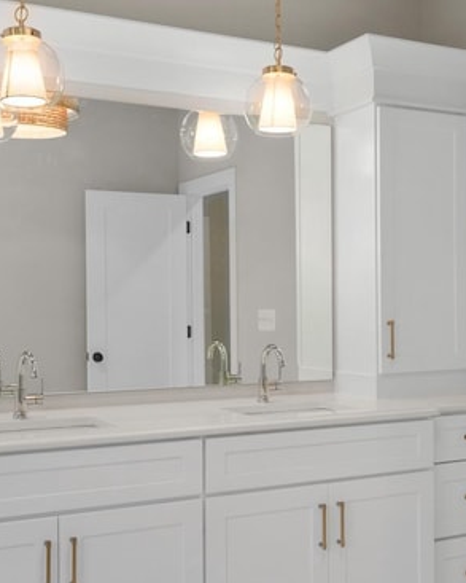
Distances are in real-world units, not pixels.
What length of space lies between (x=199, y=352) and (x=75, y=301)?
515mm

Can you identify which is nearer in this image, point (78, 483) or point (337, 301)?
point (78, 483)

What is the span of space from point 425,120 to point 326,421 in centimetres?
129

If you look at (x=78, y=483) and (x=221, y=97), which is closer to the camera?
(x=78, y=483)

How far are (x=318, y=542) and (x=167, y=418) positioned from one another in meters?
0.64

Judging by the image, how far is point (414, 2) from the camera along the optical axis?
417 centimetres

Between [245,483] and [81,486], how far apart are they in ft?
1.78

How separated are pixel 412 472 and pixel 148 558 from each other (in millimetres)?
1009

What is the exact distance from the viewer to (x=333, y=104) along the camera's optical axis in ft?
12.6

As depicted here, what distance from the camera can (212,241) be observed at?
3.65 m

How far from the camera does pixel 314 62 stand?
3.79 meters

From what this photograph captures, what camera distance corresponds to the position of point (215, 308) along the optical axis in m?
3.65

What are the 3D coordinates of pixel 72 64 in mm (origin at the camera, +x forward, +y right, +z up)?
(3356, -566, 799)

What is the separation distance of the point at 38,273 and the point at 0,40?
3.09 feet

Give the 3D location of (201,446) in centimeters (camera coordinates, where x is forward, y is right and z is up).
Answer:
(304, -10, -47)

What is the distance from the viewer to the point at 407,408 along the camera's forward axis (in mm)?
3437

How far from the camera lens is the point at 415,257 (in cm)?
373

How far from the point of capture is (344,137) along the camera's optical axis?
12.5ft

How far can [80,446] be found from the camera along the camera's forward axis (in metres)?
2.84

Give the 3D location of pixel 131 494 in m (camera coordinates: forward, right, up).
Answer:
(2.93, -0.30, -0.59)

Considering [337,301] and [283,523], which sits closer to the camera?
[283,523]
